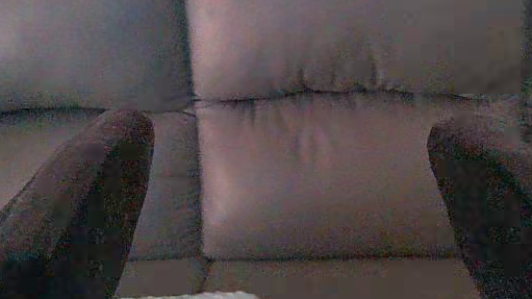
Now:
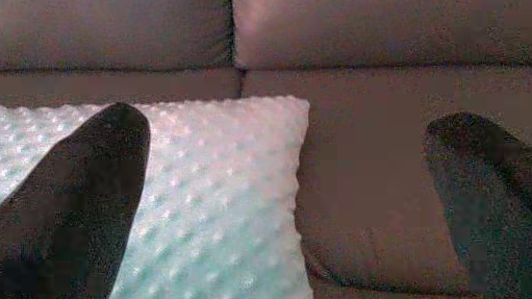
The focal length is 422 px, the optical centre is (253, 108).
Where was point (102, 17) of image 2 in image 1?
hidden
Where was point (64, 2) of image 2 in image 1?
hidden
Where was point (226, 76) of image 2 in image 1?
[194, 264]
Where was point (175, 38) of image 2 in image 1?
[150, 231]
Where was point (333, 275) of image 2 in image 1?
out of view
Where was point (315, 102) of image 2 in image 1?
[266, 294]
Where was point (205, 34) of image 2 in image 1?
[176, 228]
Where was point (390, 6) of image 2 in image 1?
[327, 209]
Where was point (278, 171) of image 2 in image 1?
out of view
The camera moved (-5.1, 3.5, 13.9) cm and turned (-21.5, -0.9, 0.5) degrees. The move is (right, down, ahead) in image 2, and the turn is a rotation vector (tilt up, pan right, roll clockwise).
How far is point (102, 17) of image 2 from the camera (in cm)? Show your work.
Same point in image 1: hidden, so can't triangulate
Depth by eye ≈ 60.3 cm
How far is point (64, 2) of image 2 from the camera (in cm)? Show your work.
Same point in image 1: hidden, so can't triangulate
Depth by eye ≈ 59.9 cm
